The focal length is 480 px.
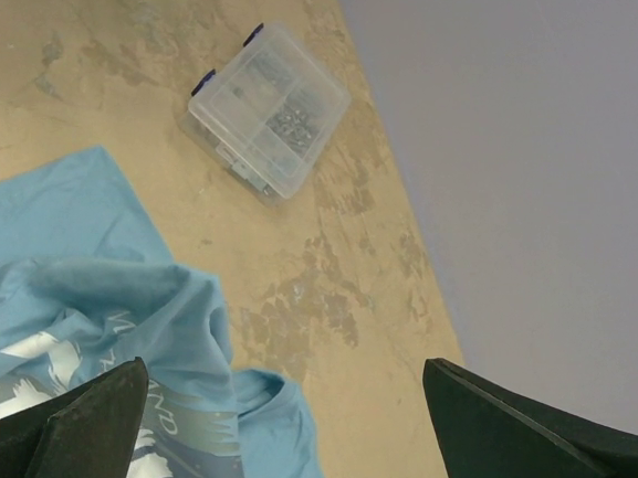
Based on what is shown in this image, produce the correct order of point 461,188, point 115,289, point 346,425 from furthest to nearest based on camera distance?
point 461,188, point 346,425, point 115,289

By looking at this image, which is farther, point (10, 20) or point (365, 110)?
point (365, 110)

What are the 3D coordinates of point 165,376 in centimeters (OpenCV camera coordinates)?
(-10.3, 9.2, 31.3)

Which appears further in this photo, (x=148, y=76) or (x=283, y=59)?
(x=283, y=59)

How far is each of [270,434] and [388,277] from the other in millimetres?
255

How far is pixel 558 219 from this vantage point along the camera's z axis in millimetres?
544

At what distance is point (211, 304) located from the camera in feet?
0.886

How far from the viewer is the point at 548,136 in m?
0.550

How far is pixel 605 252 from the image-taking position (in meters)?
0.510

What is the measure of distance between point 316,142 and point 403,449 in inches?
13.37

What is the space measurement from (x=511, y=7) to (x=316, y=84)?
24.5 cm

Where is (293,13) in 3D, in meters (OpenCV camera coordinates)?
(-0.037, -0.315, 0.674)

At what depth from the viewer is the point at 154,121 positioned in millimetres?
455

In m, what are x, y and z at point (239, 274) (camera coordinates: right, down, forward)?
(-0.076, 0.034, 0.453)

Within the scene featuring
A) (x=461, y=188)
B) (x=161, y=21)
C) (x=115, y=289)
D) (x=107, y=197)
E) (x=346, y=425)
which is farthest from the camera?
(x=461, y=188)

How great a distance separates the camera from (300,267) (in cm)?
50.6

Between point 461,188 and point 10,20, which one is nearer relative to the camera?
point 10,20

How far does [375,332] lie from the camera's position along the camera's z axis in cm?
54.0

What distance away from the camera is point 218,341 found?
299 mm

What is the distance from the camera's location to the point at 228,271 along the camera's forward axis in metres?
0.446

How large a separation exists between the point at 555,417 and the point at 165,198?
39.4 cm

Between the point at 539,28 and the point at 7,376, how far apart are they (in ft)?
2.003

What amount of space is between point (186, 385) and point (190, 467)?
0.060 m
